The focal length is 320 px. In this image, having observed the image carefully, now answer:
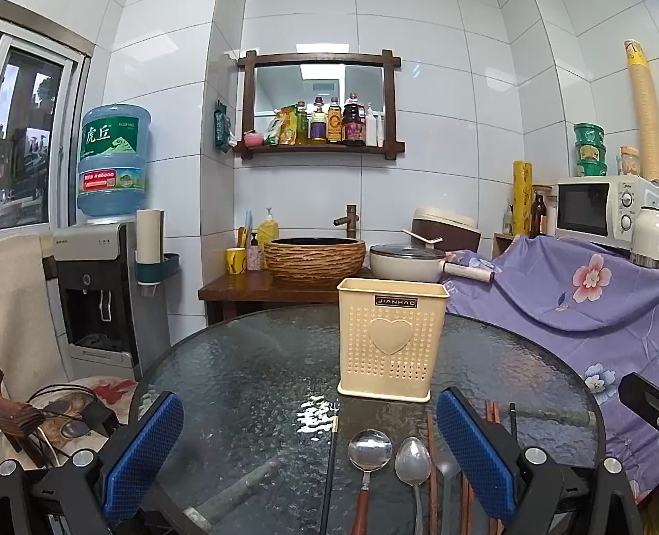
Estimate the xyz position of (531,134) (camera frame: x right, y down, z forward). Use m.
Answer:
(1.055, -0.720, 1.308)

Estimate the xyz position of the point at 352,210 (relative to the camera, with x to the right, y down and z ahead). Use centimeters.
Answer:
(10.0, -25.2, 136.9)

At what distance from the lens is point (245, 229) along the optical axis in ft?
4.610

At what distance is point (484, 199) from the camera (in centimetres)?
144.7

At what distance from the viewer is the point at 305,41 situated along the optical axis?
4.312ft

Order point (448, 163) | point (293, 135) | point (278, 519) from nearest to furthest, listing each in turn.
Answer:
point (278, 519) < point (293, 135) < point (448, 163)

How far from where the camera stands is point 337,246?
106.4 centimetres

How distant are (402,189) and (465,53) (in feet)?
2.983

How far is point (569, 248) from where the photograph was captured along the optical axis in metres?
0.911

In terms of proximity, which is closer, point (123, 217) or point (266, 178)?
point (123, 217)

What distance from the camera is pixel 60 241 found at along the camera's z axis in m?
0.764

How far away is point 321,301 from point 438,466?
78.7 centimetres

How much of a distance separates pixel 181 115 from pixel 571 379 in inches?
53.87

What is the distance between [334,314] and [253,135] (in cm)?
93.9

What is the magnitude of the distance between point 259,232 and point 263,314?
0.691 meters

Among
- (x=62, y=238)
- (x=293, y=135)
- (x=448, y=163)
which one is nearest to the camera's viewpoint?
(x=62, y=238)

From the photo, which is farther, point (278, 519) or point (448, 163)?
point (448, 163)

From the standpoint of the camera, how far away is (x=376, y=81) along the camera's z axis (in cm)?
135.7

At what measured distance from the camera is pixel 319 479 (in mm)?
261

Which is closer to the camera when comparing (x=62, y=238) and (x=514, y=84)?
(x=62, y=238)

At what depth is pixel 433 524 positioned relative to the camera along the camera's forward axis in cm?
19.6

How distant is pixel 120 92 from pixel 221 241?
831mm

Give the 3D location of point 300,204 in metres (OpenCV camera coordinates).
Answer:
(-0.134, -0.295, 1.452)
